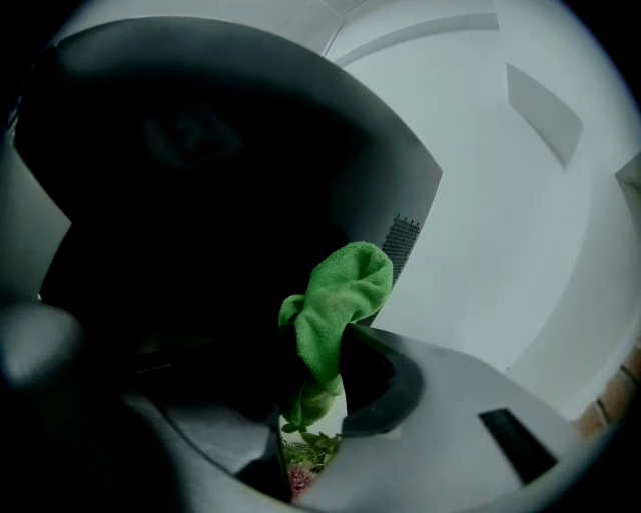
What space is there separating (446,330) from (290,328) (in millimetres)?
407

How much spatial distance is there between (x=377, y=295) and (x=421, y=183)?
0.125 m

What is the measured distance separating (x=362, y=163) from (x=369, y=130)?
24mm

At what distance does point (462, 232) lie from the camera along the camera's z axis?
11.36 inches

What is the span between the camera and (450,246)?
1.013 feet

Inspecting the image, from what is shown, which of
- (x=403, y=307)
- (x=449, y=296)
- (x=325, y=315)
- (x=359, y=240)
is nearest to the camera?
(x=325, y=315)

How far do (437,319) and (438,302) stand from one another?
0.144 ft

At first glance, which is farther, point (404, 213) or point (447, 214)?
point (447, 214)

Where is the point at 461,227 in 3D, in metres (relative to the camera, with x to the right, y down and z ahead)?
(0.337, -0.059, 0.291)

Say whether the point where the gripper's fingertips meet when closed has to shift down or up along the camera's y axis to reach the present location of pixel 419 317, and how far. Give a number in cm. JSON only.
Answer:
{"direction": "down", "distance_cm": 11.8}

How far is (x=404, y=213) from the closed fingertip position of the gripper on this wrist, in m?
0.130

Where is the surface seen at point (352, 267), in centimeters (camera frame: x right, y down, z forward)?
(2.0, 1.0, 10.4)

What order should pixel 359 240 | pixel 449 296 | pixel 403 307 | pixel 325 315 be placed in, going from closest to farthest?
pixel 325 315, pixel 359 240, pixel 449 296, pixel 403 307

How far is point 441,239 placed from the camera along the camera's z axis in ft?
1.074

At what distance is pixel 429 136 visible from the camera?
345 millimetres

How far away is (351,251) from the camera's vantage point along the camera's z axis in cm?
10.5

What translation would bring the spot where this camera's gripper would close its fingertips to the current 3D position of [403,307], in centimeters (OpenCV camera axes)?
(22.9, 10.0, 27.2)

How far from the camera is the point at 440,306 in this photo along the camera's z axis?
1.011ft

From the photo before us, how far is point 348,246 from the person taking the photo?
0.107 metres

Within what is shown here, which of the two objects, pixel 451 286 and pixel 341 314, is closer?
pixel 341 314

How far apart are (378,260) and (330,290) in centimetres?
4.0

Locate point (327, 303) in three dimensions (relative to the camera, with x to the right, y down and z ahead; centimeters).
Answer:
(0.2, 3.1, 8.9)

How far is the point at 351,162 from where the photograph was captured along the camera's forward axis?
0.283ft

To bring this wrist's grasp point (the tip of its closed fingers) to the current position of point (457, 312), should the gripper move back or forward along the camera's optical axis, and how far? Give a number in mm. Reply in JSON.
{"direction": "forward", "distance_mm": 169}

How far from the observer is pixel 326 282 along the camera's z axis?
102mm
